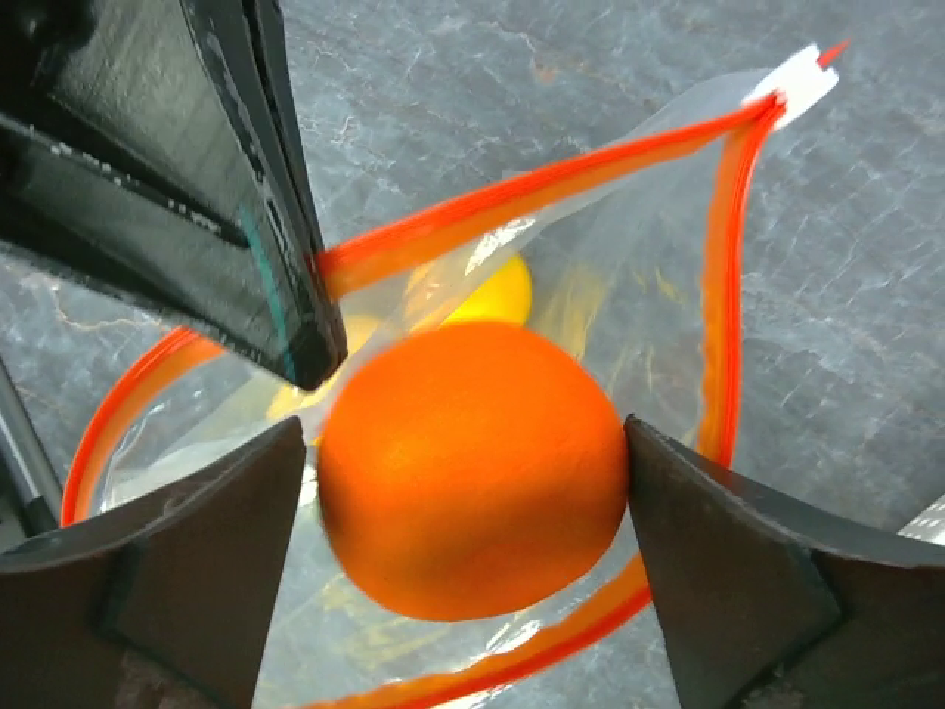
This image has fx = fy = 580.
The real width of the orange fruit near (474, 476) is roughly 72 millimeters.
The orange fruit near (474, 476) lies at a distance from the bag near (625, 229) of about 267 millimeters.
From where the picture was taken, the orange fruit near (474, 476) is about 121 millimeters away.
